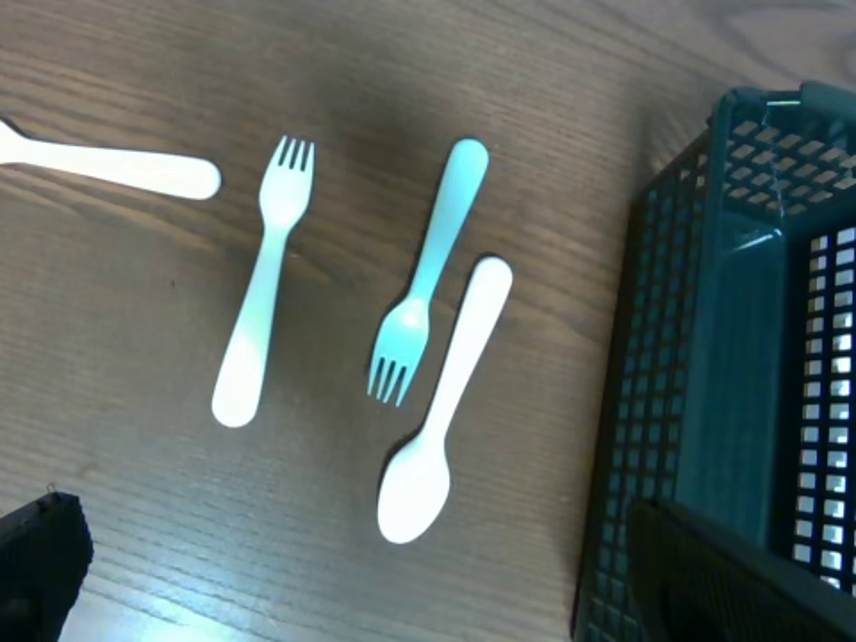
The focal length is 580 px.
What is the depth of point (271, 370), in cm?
30.0
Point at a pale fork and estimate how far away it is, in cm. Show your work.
Pixel: (288, 179)
Opposite edges: (231, 427), (297, 139)
Size in the image = √((297 − 231)² + (427 − 139)²) = 295 px
Physical size ≈ 16.1 cm
Distance = focal length × physical size / size in the image = 580 × 16.1 / 295 = 31.7 cm
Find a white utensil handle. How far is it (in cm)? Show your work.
Pixel: (491, 284)
Opposite edges: (431, 440), (499, 259)
Size in the image = √((499 − 431)² + (440 − 259)²) = 193 px
Physical size ≈ 10.6 cm
Distance = focal length × physical size / size in the image = 580 × 10.6 / 193 = 31.9 cm
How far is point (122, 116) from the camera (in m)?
0.314
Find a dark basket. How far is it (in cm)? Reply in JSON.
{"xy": [760, 412], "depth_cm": 32.7}
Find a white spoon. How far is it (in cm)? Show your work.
Pixel: (414, 480)
Opposite edges: (398, 542), (483, 258)
Size in the image = √((483 − 398)² + (542 − 258)²) = 296 px
Physical size ≈ 15.7 cm
Distance = focal length × physical size / size in the image = 580 × 15.7 / 296 = 30.8 cm
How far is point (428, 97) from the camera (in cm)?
34.2
